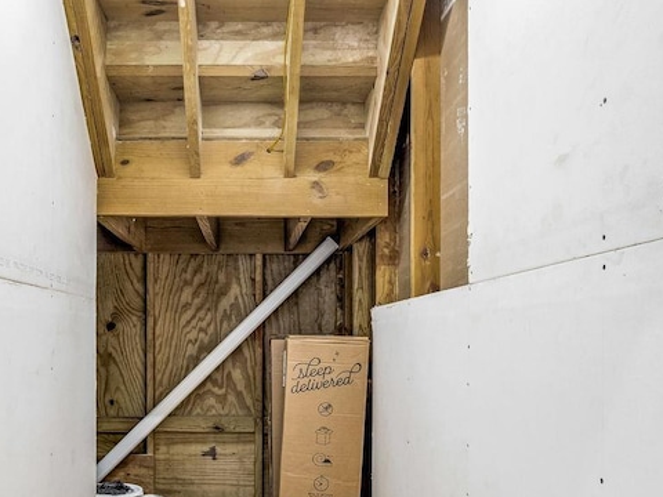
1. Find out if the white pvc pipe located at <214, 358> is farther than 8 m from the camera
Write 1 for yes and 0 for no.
0
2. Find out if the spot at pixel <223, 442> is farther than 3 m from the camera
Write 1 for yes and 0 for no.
1
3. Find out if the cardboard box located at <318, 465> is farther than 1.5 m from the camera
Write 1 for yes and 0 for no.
1
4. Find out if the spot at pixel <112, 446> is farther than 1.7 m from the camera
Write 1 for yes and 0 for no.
1
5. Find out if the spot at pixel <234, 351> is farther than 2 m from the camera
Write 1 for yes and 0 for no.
1
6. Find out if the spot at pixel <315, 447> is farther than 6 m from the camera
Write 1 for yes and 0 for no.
0
